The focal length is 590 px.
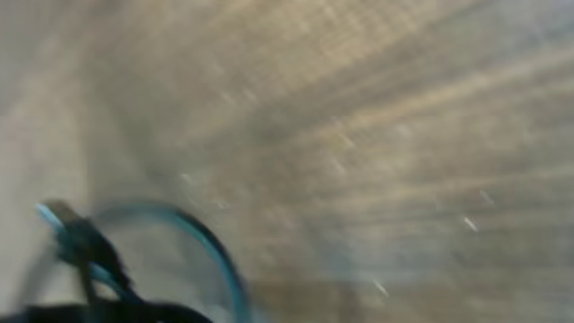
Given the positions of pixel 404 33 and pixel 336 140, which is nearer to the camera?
pixel 404 33

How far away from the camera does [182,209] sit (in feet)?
0.81

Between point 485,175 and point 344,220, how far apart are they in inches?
2.05

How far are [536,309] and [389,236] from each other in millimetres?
43

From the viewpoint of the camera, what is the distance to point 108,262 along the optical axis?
0.22 m

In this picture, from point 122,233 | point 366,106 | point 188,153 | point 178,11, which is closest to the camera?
point 366,106

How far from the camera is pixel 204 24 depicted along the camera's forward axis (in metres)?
0.19

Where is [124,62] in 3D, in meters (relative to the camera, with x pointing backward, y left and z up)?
(-0.239, 0.064, 0.039)

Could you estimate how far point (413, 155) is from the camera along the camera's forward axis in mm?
141

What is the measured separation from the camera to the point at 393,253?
0.519 feet

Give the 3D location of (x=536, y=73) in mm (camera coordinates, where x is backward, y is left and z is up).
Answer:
(-111, -47, 17)

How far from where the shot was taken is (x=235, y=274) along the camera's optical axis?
0.762ft

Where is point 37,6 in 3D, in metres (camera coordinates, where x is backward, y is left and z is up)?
(-0.287, 0.117, 0.072)

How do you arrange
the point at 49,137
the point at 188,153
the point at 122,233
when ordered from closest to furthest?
the point at 188,153 < the point at 122,233 < the point at 49,137

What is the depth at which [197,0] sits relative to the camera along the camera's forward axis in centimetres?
18.7

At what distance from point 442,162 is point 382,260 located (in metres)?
0.04

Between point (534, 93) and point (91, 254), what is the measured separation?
0.17 metres

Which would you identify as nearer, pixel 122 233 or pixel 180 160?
pixel 180 160

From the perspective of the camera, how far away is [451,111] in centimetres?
12.8

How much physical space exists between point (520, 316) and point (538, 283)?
0.01 meters

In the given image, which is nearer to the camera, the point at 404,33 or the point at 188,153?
the point at 404,33

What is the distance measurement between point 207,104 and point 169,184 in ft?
0.19

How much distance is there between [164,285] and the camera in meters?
0.30
